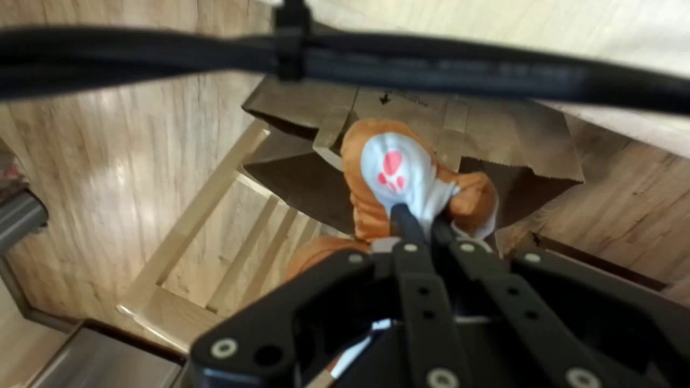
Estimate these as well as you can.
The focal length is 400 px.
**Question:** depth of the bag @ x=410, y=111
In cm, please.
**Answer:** 35.3 centimeters

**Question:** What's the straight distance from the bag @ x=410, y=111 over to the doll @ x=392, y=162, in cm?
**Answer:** 20.1 centimeters

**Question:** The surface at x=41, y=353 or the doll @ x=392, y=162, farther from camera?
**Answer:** the surface at x=41, y=353

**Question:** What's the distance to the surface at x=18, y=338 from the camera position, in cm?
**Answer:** 317.3 centimeters

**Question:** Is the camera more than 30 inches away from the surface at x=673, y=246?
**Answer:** yes

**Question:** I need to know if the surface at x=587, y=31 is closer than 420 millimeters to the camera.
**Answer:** yes

